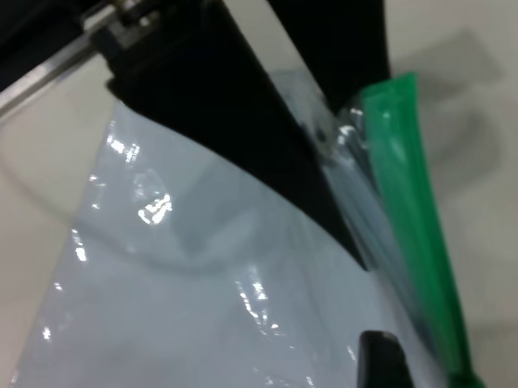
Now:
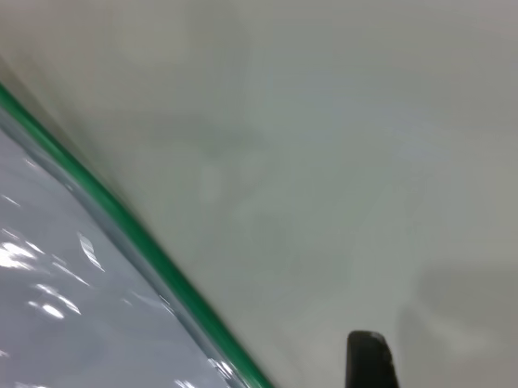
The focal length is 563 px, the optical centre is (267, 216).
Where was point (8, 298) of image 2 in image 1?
[336, 278]
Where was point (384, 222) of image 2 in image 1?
out of view
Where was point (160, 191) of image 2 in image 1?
out of view
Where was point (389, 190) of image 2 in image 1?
out of view
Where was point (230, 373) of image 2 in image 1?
out of view
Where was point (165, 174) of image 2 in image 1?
out of view
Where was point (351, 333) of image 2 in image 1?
on the gripper
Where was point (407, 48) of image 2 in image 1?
out of view
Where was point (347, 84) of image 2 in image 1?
out of view
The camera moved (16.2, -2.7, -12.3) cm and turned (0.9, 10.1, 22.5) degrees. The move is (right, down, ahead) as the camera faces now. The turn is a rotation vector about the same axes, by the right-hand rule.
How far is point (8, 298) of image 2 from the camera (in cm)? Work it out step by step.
Match in image 1: (336, 278)
Lens distortion: small
With the camera's turn undone = (336, 278) rotated by (-0.9, -10.1, -22.5) degrees = (259, 274)
Parallax in x = 259 − 8 = 251 px
Pixels from centre = 259 − 267 = -8 px
Depth = (focal length × move right − pixels from centre × move ahead) ÷ parallax = (563 × 16.2 − (-8) × (-12.3)) ÷ 251 = (9120.6 − 98.4) ÷ 251 = 9022.2 ÷ 251 = 35.9 cm
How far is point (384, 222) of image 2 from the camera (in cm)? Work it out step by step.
Match in image 1: out of view, so can't triangulate
Depth by eye ≈ 32.4 cm
